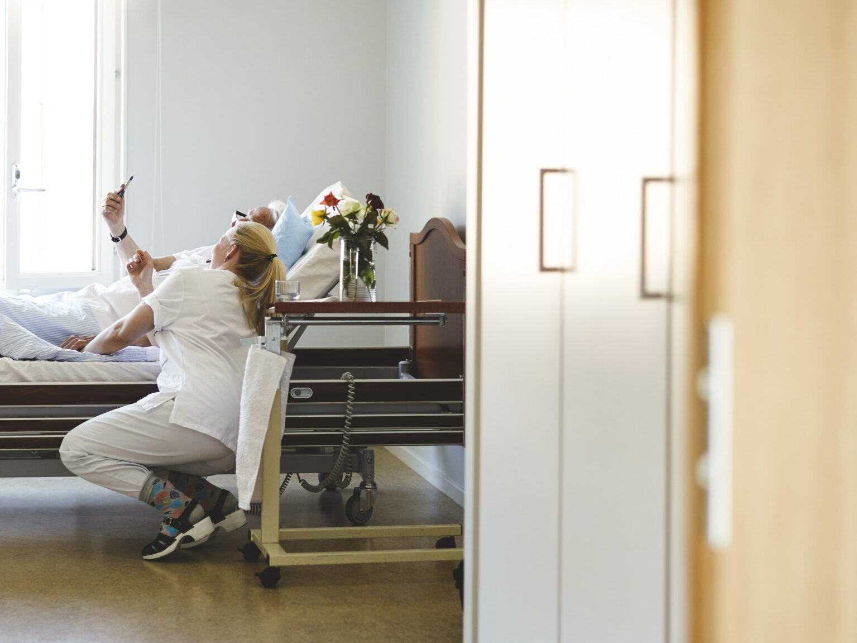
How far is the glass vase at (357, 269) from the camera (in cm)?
362.9
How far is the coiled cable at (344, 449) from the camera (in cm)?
349.8
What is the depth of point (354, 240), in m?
3.637
